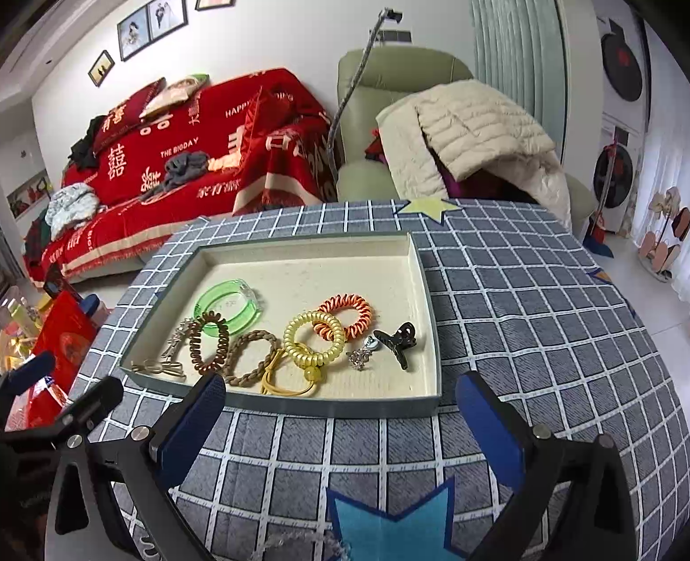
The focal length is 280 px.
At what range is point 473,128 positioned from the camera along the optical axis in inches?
21.23

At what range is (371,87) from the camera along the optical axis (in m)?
1.047

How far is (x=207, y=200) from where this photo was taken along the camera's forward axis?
0.995 metres

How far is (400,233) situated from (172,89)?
1863mm

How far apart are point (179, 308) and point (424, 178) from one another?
0.596 meters

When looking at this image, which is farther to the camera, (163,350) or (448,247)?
(448,247)

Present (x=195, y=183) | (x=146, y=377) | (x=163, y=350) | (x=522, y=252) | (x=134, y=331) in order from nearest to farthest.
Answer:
(x=146, y=377) → (x=163, y=350) → (x=134, y=331) → (x=522, y=252) → (x=195, y=183)

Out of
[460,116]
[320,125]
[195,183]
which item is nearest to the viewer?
[460,116]

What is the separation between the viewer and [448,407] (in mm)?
183

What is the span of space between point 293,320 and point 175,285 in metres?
0.181

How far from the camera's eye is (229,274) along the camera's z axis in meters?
0.346

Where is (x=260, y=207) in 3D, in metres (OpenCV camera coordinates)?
(-0.312, -0.272, 0.959)

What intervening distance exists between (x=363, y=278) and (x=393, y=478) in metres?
0.212

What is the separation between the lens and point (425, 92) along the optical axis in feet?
2.330

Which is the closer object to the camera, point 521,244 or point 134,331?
point 134,331

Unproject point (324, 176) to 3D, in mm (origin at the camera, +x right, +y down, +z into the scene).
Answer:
(-80, -421, 1056)

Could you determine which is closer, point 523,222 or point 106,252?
point 523,222

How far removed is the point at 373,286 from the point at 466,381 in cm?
20.5

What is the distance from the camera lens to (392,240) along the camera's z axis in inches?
12.89

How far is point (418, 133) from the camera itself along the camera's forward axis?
63.6 centimetres

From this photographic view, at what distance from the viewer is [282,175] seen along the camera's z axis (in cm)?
89.5

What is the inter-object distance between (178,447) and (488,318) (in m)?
0.269

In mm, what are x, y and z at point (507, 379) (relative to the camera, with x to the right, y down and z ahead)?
(137, 81, 191)
